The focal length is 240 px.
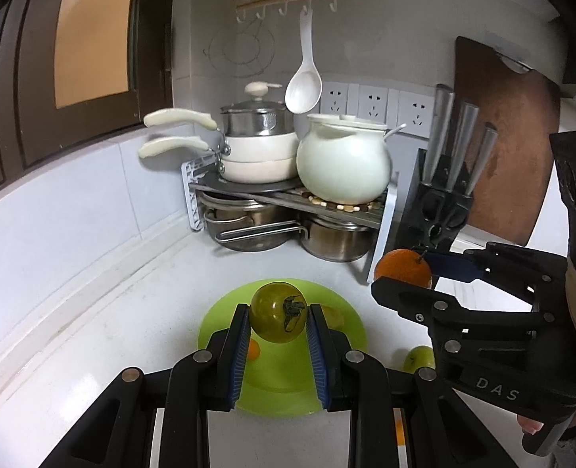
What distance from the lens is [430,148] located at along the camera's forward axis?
0.820 feet

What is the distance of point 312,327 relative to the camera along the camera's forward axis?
10.1 cm

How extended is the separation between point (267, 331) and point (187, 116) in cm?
38.3

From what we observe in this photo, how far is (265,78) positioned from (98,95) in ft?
1.13

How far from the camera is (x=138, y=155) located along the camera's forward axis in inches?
14.62

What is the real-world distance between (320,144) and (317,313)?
0.895 feet

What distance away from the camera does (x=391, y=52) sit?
35.6 centimetres

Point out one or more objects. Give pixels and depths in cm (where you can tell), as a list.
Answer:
- cream-white pot [342,160]: 31.8 cm
- black knife block [436,213]: 29.5 cm
- lime-green plate [217,325]
- fruit [279,311]: 10.3 cm
- white table [122,317]: 31.3 cm

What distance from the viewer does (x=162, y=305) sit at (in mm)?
346

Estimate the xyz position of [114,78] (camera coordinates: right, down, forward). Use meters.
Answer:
(-0.339, -0.320, 0.320)

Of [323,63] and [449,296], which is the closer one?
[449,296]

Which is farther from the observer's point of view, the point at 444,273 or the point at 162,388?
the point at 444,273

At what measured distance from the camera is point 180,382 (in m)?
0.06

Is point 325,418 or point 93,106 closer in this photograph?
point 325,418

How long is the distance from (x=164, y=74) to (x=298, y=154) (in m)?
0.38

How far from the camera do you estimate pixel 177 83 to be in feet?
1.42

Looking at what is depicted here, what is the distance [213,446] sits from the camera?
17.3 centimetres

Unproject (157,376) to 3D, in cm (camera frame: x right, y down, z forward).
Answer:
(-4.5, 4.9, 6.6)
